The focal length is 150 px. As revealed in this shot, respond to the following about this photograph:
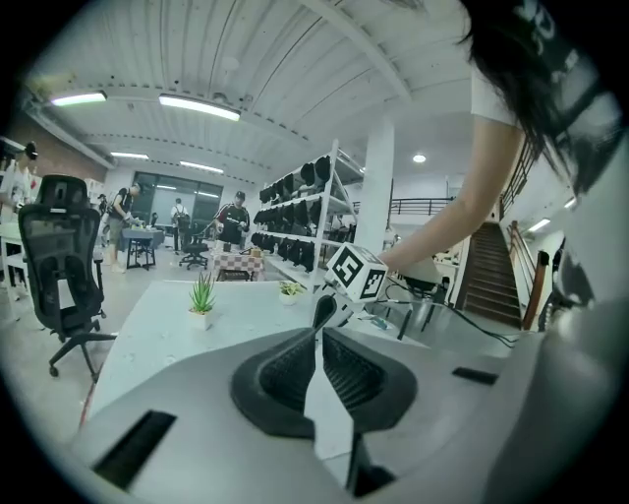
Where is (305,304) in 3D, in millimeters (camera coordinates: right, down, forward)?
(-39, 194, 545)

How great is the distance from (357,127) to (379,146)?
0.995 metres

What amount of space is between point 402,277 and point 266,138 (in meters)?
3.520

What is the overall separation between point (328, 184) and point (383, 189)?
642 mm

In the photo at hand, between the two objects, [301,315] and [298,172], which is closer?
[301,315]

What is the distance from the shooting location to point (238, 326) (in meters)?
0.328

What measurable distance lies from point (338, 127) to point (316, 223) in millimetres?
1989

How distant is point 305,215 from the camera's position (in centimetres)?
146.9

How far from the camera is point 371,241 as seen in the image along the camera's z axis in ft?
4.869

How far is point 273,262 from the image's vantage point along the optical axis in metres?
2.069

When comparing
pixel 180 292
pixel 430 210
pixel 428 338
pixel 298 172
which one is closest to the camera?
pixel 180 292

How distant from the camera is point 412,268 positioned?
1.401m

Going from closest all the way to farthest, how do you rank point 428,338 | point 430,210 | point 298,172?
1. point 428,338
2. point 298,172
3. point 430,210

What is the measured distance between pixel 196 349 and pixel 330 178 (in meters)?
1.421

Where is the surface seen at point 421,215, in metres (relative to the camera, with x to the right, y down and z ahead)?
(4.847, -1.772, 5.849)

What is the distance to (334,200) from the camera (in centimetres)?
138.6

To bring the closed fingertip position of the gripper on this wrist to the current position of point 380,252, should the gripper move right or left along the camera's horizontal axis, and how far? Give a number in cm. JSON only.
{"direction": "right", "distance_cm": 71.0}

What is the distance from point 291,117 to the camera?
1.913 m

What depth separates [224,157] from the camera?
336.3 centimetres

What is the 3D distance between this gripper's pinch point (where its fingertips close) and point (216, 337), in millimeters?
304

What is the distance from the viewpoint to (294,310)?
48.0 cm

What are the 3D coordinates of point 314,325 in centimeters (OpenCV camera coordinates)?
(-0.1, 14.5, 28.3)

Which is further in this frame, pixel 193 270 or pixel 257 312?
pixel 193 270

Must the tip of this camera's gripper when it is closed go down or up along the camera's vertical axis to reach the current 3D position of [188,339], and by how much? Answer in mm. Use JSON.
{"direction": "down", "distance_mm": 125}

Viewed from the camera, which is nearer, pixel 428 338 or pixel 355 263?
pixel 355 263

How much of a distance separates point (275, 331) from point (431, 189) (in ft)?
27.095

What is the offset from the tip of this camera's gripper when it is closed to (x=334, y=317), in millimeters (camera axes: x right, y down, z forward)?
(28, 66, 153)
